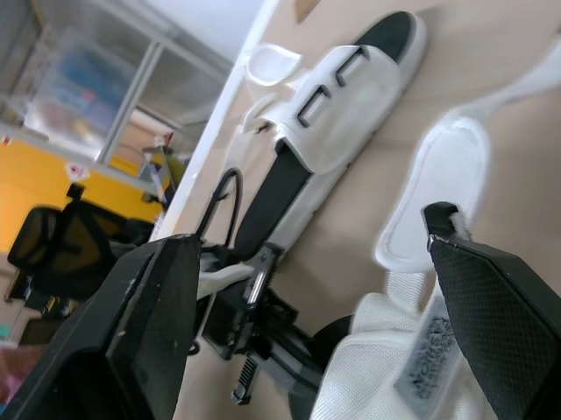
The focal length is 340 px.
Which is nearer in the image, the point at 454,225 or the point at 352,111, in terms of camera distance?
the point at 454,225

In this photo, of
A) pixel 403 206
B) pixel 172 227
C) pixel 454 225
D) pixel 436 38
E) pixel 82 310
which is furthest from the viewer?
pixel 172 227

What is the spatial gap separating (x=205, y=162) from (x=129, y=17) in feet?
2.248

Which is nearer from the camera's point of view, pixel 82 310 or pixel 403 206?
pixel 82 310

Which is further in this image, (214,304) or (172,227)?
(172,227)

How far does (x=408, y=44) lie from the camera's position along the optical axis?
263 mm

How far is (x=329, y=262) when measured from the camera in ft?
0.846

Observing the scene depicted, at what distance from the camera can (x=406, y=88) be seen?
0.867ft

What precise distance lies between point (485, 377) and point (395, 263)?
6.7 cm

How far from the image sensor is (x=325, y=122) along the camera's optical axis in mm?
266

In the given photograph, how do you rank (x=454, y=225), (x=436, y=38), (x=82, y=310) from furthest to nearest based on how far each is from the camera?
(x=436, y=38), (x=454, y=225), (x=82, y=310)

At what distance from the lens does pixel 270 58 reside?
13.98 inches

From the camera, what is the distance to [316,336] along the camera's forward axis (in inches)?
8.62

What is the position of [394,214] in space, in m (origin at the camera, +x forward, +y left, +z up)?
(0.163, -0.054, -0.002)

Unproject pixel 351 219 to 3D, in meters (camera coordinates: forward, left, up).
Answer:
(0.255, -0.052, -0.007)

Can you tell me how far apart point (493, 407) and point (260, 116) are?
30.0 centimetres

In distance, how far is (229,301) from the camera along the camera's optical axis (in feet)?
0.702

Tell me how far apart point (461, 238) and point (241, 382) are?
19.7 centimetres

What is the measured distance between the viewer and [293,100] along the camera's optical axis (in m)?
0.265

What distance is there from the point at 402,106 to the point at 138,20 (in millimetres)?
1012

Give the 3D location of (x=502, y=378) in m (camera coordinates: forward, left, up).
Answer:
(0.070, -0.046, -0.035)

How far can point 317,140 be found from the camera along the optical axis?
0.269 m
